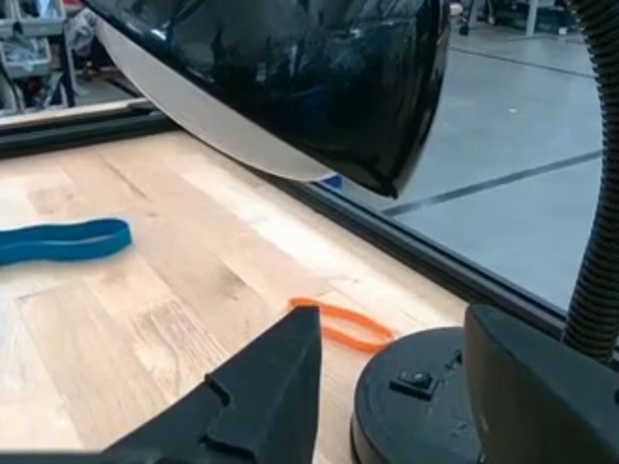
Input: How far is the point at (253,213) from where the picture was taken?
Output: 21.3 inches
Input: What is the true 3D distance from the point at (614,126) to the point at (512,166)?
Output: 117.6 inches
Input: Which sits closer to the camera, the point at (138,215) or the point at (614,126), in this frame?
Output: the point at (614,126)
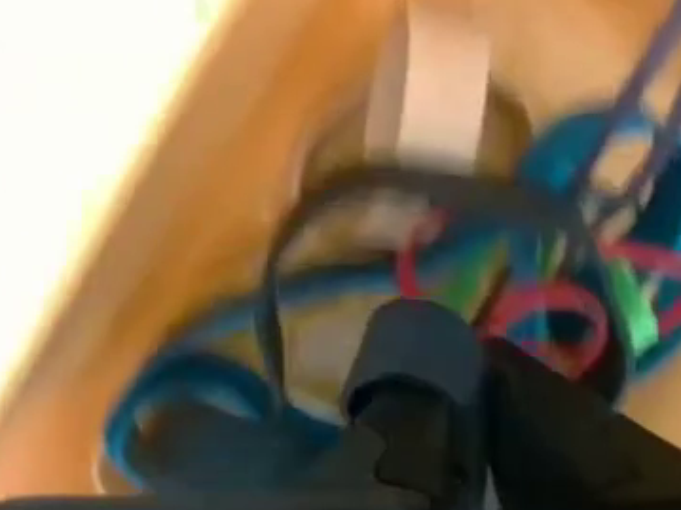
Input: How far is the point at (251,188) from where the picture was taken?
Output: 5.9 inches
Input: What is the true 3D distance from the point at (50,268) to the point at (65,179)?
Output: 1.0 inches
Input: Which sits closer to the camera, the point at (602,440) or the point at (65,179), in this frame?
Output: the point at (602,440)
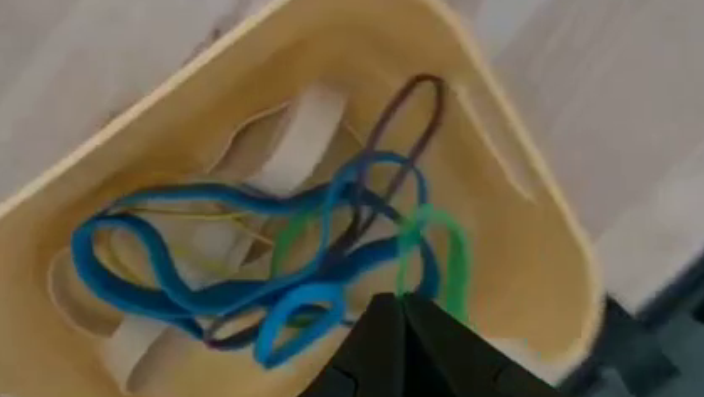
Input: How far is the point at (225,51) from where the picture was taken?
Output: 6.0 inches
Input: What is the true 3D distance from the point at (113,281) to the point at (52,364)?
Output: 1.9 inches
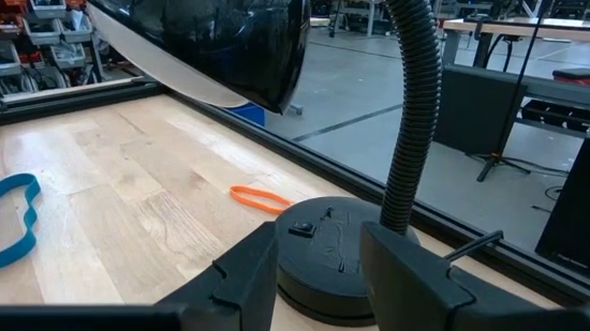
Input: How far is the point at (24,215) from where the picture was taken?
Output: 12.8 inches
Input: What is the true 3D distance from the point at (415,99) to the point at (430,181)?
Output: 82.0 inches
